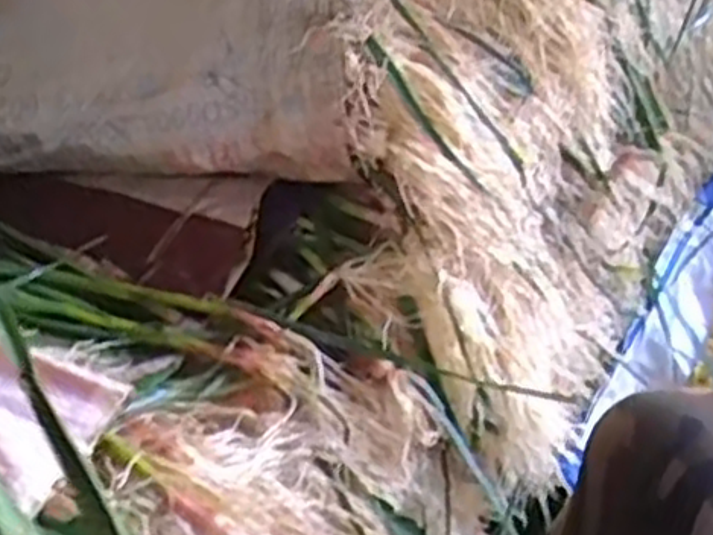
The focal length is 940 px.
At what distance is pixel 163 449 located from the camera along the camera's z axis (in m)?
0.529

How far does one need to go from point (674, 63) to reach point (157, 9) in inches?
24.49

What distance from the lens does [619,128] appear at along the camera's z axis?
0.839 meters

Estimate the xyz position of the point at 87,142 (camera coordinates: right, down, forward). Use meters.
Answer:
(-0.190, -0.090, 0.685)

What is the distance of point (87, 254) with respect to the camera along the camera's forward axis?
2.225 feet

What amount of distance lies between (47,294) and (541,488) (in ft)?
1.227

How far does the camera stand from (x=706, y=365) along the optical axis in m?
0.938

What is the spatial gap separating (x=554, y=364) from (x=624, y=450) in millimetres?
217

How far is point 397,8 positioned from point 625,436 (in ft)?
1.063

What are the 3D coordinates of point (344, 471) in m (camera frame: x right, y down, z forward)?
(-0.007, 0.125, 0.593)

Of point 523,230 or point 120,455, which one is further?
point 523,230

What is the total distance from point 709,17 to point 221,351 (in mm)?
701

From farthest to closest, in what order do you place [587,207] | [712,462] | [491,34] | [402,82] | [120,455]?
[587,207], [491,34], [402,82], [120,455], [712,462]

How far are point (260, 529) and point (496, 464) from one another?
22.8cm

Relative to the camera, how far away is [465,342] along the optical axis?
2.115ft

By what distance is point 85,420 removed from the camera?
493mm

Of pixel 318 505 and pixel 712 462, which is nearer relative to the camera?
pixel 712 462

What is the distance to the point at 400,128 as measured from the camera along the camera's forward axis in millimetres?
621

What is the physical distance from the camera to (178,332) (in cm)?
61.8

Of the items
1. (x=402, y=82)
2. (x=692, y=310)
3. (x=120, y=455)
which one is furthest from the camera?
(x=692, y=310)

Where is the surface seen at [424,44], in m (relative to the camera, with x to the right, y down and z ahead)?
(0.047, -0.153, 0.639)

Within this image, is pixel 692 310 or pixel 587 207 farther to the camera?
pixel 692 310

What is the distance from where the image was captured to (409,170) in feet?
2.025
